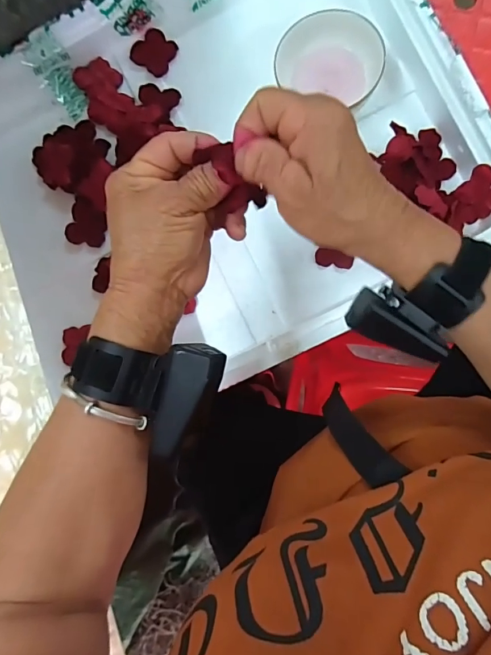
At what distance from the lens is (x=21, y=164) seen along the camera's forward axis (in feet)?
1.624

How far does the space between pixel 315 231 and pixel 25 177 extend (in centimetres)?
42.2

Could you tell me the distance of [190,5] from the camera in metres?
0.479

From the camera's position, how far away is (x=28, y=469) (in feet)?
0.834

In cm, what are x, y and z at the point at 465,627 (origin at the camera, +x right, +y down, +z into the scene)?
(7.9, 10.7, 14.5)

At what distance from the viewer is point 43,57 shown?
0.471 metres

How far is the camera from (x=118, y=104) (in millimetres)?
496

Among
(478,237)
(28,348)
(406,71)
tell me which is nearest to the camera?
(28,348)

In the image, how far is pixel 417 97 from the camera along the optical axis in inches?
18.09

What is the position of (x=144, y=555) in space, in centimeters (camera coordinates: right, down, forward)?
(-17.5, 39.4, 71.4)

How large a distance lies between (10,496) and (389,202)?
28.3 cm

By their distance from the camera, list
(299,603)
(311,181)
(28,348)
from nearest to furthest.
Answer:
1. (299,603)
2. (311,181)
3. (28,348)

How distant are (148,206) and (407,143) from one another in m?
0.324

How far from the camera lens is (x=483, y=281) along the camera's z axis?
22.8 cm

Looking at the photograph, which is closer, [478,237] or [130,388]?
[130,388]

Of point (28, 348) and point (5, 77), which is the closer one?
point (28, 348)

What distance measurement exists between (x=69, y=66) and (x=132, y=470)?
0.483 meters

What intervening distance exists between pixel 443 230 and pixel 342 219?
0.061 meters

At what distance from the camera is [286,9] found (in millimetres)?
478

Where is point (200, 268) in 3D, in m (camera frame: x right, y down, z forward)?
(-0.031, -0.041, 0.279)

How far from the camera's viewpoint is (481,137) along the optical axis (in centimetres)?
40.7

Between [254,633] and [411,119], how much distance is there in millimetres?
500
